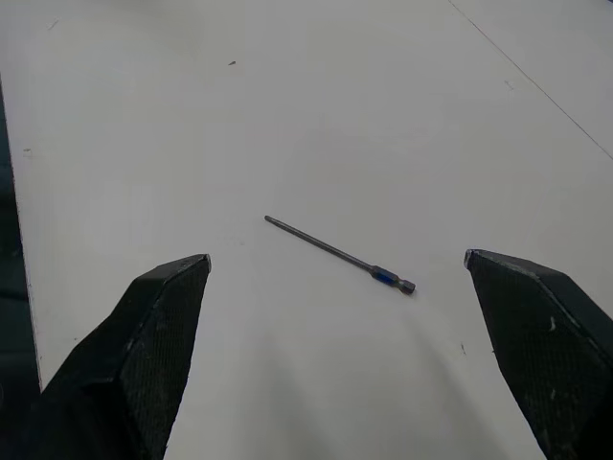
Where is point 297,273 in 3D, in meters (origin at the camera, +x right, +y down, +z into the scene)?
(-0.001, 0.022, 0.203)

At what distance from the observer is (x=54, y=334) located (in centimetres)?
17.6

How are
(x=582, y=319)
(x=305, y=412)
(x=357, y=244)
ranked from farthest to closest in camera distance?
1. (x=357, y=244)
2. (x=305, y=412)
3. (x=582, y=319)

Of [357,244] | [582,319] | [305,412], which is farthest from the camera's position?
[357,244]

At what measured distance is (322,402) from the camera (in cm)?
16.1

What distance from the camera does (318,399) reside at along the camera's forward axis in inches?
6.36

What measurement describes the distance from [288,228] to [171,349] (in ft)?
0.470

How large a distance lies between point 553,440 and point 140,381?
0.074 m

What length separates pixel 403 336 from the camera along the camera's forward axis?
0.186 metres

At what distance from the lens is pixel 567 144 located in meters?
0.290

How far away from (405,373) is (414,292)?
44mm

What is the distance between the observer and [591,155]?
0.286 meters

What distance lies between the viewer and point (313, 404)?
0.160 meters

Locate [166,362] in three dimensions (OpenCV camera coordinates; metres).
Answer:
(-0.026, 0.025, 0.072)

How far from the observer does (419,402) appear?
0.166m

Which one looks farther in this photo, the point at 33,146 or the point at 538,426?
the point at 33,146

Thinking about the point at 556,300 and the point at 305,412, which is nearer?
the point at 556,300

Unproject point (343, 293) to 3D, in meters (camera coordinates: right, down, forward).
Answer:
(0.023, 0.033, 0.199)

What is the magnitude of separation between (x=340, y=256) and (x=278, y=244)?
0.035 meters

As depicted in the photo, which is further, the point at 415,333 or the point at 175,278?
the point at 415,333

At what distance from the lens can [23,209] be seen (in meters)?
0.213

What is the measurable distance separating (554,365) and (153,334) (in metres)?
0.072
